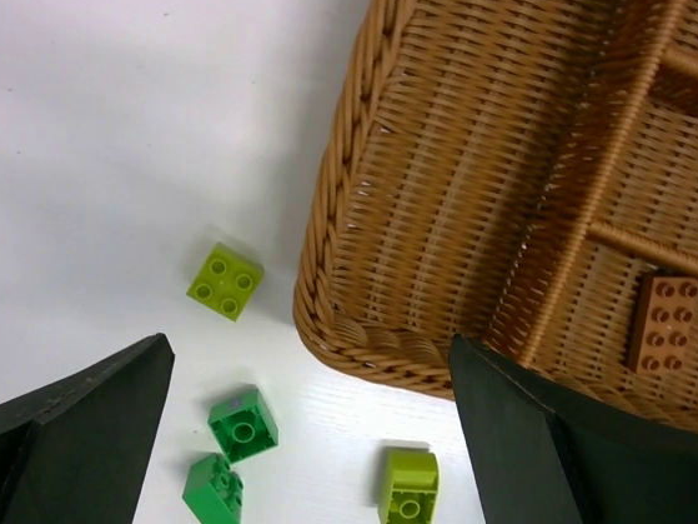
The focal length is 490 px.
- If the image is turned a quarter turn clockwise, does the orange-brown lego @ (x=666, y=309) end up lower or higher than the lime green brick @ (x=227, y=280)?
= lower
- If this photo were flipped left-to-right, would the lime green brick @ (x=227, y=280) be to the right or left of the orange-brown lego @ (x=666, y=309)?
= right
